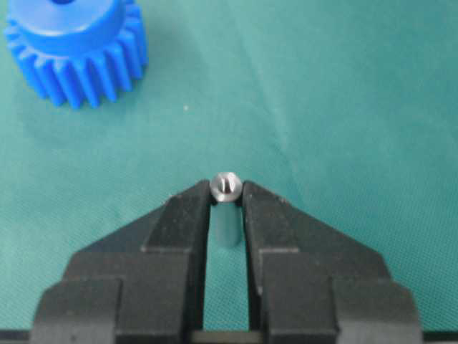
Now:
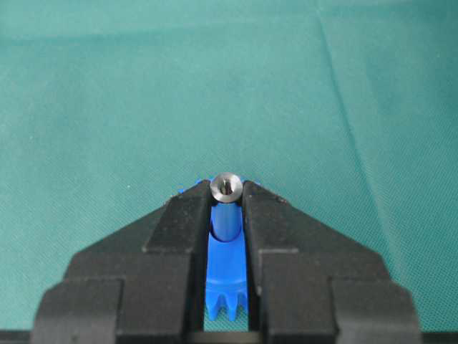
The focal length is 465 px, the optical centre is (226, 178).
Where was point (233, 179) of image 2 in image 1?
moved
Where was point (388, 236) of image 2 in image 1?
[241, 28]
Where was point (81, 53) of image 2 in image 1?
out of view
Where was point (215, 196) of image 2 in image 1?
moved
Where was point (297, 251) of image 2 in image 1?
on the gripper
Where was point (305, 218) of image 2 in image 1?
on the gripper
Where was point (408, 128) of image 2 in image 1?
out of view
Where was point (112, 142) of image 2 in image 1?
out of view
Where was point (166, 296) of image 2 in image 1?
on the gripper
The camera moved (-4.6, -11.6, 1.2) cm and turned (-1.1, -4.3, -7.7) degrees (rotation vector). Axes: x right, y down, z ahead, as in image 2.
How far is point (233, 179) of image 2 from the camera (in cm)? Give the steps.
Match in image 1: it moved, so can't triangulate
Estimated depth ≈ 14.7 cm
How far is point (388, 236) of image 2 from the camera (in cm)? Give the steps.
Match in image 1: (241, 28)
Lens distortion: small
With the camera's turn undone = (241, 28) rotated by (1.1, 4.3, 7.7) degrees = (297, 23)
Parallax in y = 23 − 236 = -213 px
Pixels from centre = 23 − 178 = -155 px
Depth = (focal length × move down − pixels from centre × move ahead) ÷ parallax = (465 × (-11.6) − (-155) × 1.2) ÷ (-213) = (-5394 − (-186)) ÷ (-213) = -5208 ÷ (-213) = 24.5 cm
